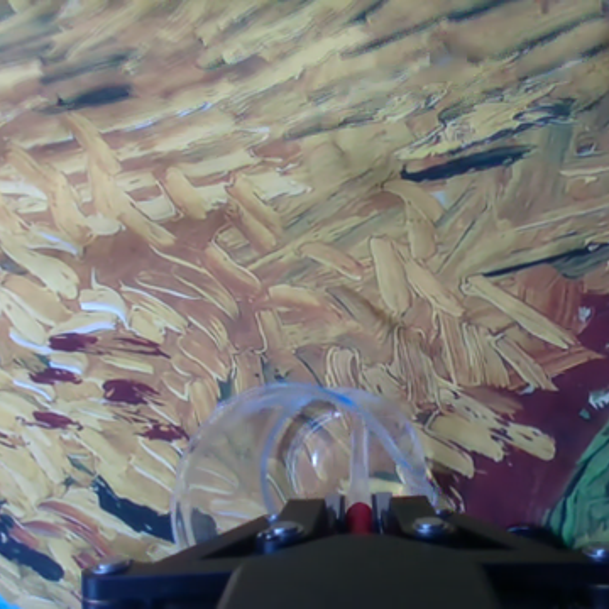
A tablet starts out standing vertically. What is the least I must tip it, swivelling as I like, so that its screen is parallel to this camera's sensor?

77 degrees.

